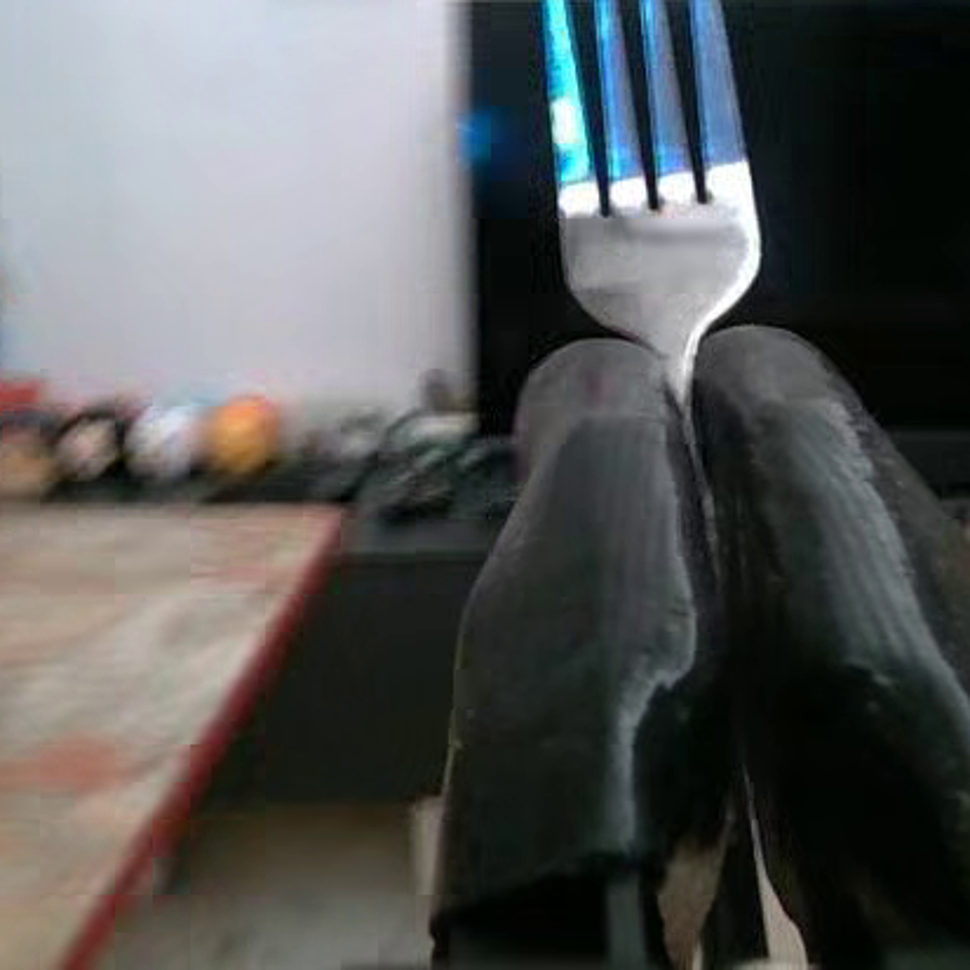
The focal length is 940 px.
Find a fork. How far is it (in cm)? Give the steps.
Location: (656, 264)
Opposite edges: (557, 180), (746, 157)
Apparent size = √((746 - 557)² + (180 - 157)²) = 190 px
Physical size ≈ 2.3 cm
Depth = focal length × physical size / apparent size = 940 × 2.3 / 190 = 11.4 cm
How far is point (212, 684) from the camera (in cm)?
51.1
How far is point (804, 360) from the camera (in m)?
0.086
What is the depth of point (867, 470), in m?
0.068
